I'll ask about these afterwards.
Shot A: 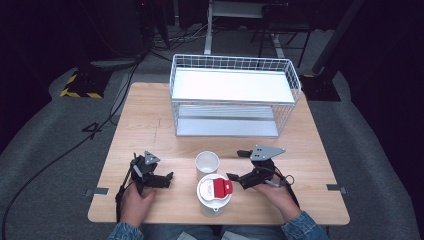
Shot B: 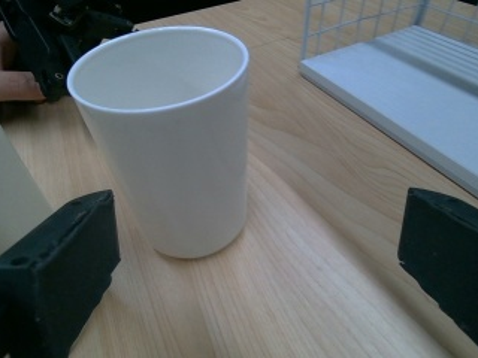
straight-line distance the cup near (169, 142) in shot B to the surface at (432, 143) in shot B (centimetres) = 18.4
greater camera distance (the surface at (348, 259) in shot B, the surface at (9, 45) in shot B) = surface at (9, 45) in shot B
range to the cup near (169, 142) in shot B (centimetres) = 12.3
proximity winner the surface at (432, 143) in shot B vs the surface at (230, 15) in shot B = surface at (432, 143) in shot B
